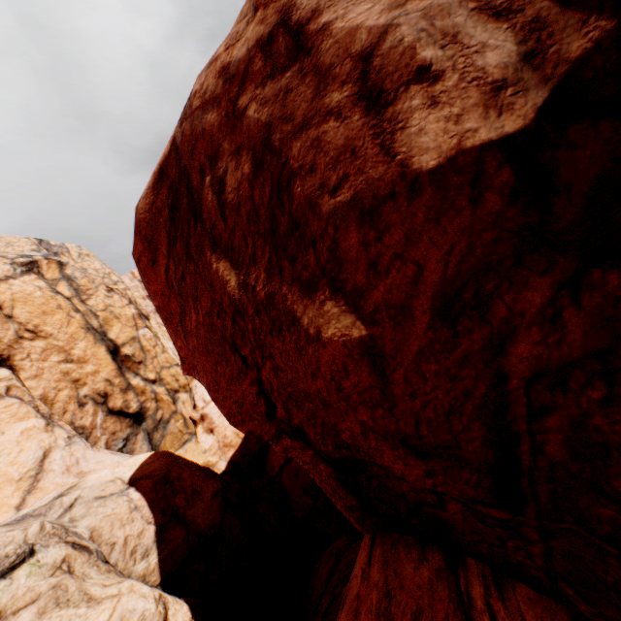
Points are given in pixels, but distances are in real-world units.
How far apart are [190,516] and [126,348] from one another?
1786 cm

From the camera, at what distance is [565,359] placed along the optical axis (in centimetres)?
253

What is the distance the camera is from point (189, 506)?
33.4 ft

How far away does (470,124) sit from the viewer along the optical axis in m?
2.84

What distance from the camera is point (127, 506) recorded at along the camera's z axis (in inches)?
344

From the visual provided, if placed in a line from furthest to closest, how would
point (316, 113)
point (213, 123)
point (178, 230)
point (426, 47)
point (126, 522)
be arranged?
point (126, 522)
point (178, 230)
point (213, 123)
point (316, 113)
point (426, 47)

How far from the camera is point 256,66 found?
14.4 feet

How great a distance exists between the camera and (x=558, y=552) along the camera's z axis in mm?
3812

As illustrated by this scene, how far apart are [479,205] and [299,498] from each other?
2322 centimetres

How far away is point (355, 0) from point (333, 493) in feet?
29.2

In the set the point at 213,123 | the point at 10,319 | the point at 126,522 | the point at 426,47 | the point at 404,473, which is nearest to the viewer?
the point at 426,47

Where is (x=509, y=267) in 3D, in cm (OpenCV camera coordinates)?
(175, -38, 273)

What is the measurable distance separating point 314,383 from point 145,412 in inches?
949

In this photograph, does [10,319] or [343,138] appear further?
[10,319]

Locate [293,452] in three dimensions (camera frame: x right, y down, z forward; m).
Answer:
(-0.42, 3.50, 7.64)

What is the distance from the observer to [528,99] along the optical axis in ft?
8.98

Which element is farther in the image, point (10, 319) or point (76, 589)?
point (10, 319)

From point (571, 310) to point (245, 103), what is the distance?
4701 millimetres

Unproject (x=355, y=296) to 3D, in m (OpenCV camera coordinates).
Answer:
(0.51, -0.16, 3.48)

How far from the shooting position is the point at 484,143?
2.79 meters

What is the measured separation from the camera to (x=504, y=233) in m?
2.74

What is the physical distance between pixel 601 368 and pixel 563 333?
342 mm
